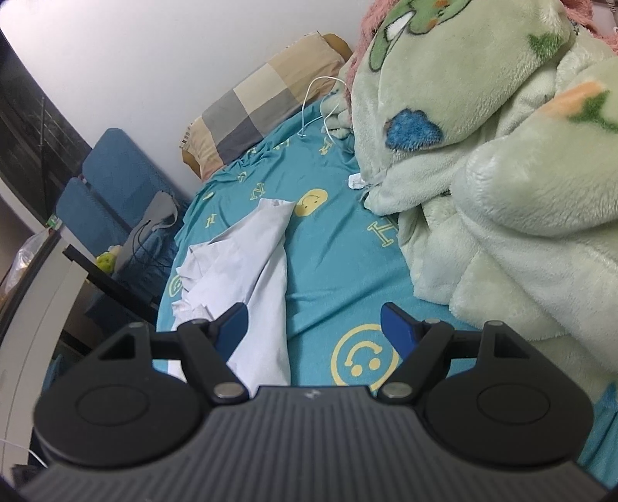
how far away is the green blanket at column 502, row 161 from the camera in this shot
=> The camera is 120 millimetres from the green blanket at column 502, row 161.
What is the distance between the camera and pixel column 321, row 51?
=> Somewhere near 926 millimetres.
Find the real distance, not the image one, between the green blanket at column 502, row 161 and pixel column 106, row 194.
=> I get 1698 millimetres.
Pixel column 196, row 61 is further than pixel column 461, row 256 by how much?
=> About 822 millimetres further away.
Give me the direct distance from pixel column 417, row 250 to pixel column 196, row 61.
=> Close to 1266 millimetres.
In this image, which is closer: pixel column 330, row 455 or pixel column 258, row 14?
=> Pixel column 330, row 455, I think.
